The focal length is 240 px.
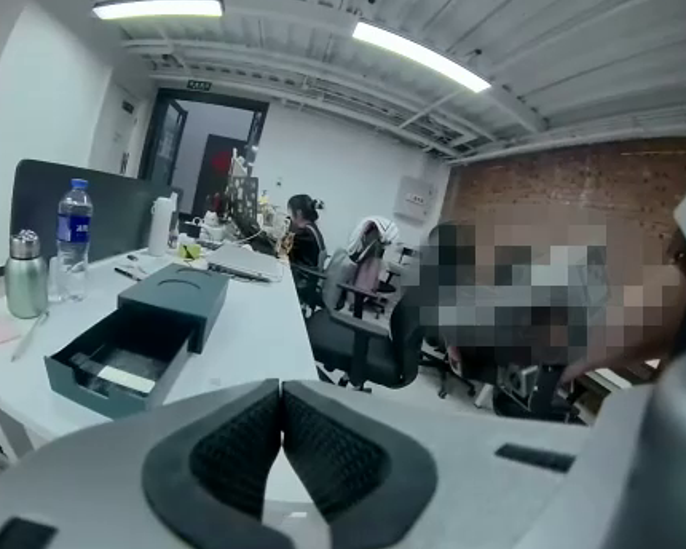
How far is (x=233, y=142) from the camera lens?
313.2 centimetres

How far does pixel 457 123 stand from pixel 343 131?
162.4cm

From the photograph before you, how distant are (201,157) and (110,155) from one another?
1.398 metres

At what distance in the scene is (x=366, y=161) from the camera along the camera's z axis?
11.954 ft

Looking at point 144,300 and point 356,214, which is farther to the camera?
point 356,214

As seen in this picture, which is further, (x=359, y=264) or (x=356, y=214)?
(x=356, y=214)

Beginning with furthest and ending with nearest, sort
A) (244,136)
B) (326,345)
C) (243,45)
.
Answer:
(244,136)
(243,45)
(326,345)

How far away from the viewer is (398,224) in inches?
158.86

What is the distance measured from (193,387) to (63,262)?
1.091ft

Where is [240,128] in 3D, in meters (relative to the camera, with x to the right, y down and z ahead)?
(-1.483, -2.274, 3.095)

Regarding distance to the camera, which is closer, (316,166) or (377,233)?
(377,233)

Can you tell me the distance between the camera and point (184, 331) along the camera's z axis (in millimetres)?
303

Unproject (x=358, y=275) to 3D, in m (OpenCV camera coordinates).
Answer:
(0.125, 0.007, 1.996)

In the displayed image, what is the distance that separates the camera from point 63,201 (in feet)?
0.711

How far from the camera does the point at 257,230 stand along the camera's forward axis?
1.235 meters

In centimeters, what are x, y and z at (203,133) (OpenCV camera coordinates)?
(-210.1, -227.6, 301.4)

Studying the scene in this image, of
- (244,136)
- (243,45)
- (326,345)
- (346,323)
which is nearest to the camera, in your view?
(346,323)

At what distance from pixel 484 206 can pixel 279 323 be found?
12.278 feet

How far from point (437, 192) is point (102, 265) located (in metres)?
4.554

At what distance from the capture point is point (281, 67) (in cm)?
212.6

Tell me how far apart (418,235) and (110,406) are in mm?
4381

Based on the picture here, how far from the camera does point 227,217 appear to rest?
1393mm

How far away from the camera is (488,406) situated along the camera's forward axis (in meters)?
1.943
